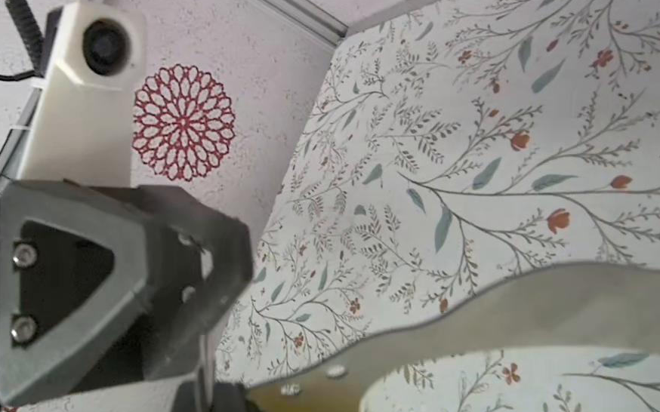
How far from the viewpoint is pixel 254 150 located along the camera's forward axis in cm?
80.9

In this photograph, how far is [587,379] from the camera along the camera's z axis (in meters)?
0.333

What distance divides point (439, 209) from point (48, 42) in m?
0.358

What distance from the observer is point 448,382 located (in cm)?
40.4

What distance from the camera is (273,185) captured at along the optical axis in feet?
2.727

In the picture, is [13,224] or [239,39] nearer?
[13,224]

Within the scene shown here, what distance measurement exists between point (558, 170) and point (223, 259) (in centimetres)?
31.4

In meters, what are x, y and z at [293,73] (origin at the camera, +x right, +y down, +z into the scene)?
(-0.064, -0.208, 0.832)

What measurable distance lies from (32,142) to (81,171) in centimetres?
2.2

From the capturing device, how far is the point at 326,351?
528 mm

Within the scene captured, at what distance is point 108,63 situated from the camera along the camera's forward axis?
19.0 centimetres

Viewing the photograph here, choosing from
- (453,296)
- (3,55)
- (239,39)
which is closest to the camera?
(453,296)

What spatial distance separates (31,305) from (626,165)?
344 millimetres

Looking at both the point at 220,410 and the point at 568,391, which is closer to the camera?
the point at 220,410

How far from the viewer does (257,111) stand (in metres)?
0.806

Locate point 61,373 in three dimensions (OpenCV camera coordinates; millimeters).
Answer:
(-75, 44, 136)

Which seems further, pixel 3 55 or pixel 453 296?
pixel 3 55

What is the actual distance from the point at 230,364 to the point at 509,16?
19.54 inches

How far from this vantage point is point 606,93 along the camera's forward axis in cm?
38.6

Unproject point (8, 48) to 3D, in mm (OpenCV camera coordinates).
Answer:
(-448, -203, 609)

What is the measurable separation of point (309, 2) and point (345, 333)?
50.5cm

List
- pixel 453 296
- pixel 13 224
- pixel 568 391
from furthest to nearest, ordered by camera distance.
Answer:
pixel 453 296, pixel 568 391, pixel 13 224

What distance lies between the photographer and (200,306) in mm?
149
